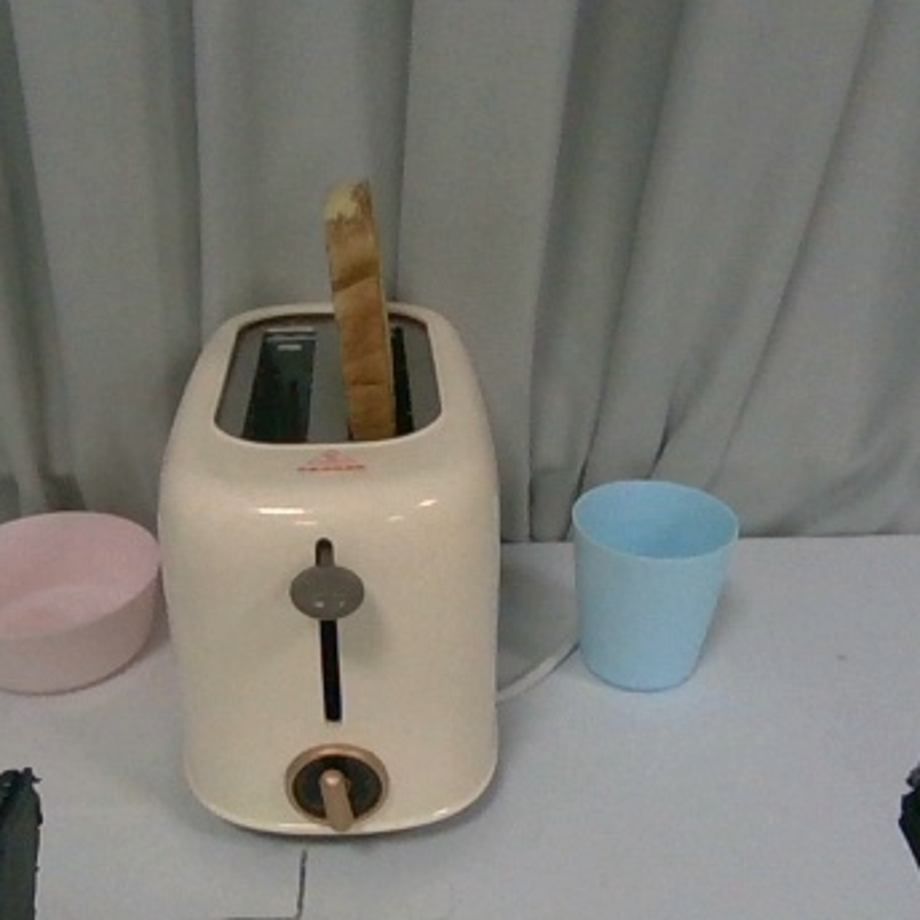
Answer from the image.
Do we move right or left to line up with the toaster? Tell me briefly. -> Left.
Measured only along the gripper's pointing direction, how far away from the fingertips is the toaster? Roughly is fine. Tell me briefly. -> Approx. 23 centimetres.
